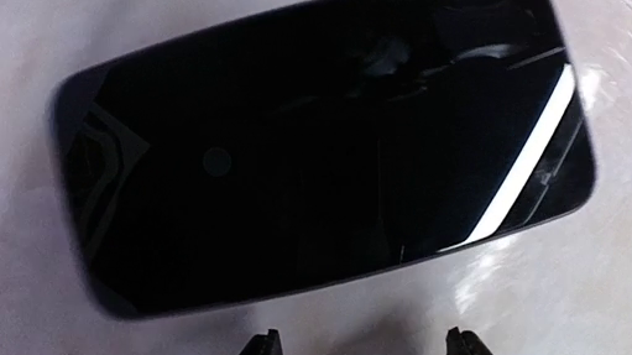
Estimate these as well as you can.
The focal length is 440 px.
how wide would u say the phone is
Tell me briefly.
About 7.4 cm, judging by the image.
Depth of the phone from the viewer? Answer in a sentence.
That's 11.1 cm.
